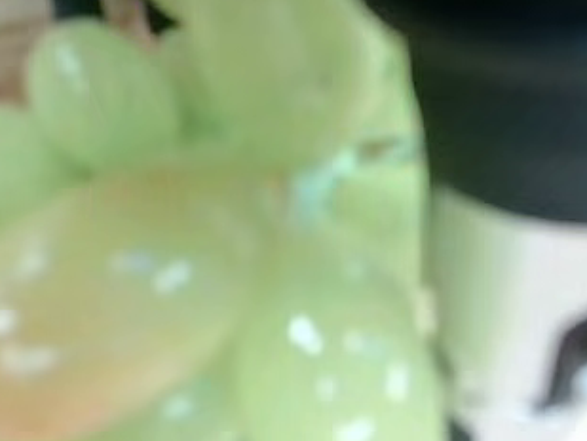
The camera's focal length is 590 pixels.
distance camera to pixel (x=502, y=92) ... 5.9 centimeters
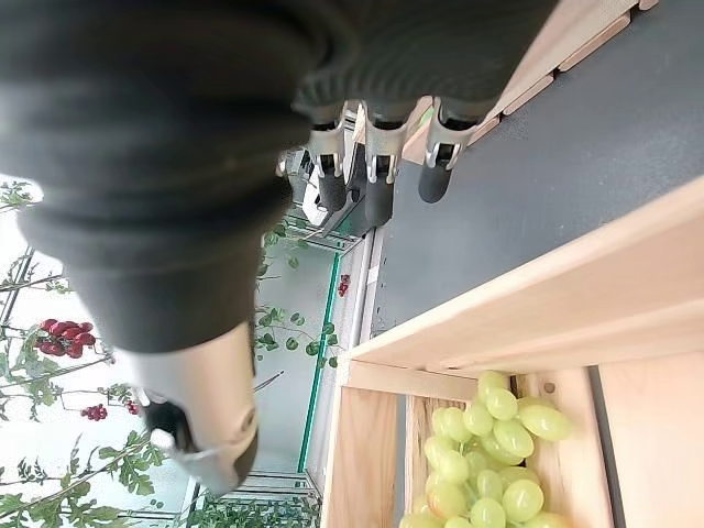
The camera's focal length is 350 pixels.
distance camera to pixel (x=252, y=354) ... 7.2 centimeters
